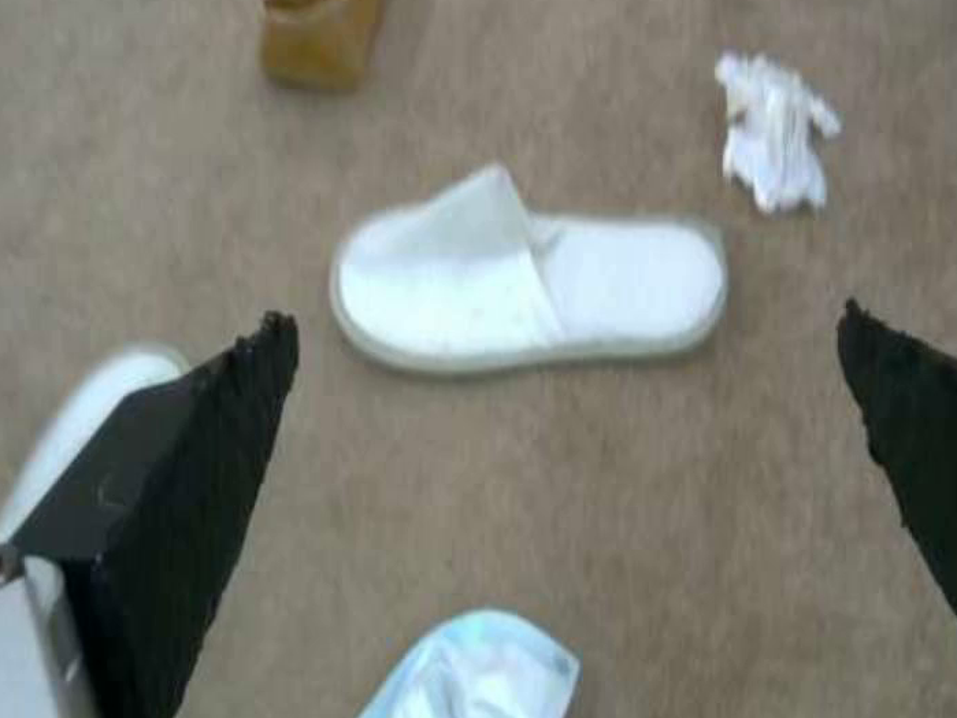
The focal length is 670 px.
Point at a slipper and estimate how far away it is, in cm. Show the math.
Position in the image: (456, 284)
Endpoints: (330, 282), (721, 247)
Apparent size = sqrt((721 - 330)^2 + (282 - 247)^2) = 393 px
Physical size ≈ 26.7 cm
Depth = focal length * physical size / apparent size = 670 * 26.7 / 393 = 45.5 cm
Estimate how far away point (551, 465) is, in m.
0.424
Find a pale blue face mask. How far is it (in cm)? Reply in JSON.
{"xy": [474, 702], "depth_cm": 34.0}
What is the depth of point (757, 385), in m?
0.439
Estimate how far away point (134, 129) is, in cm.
58.8
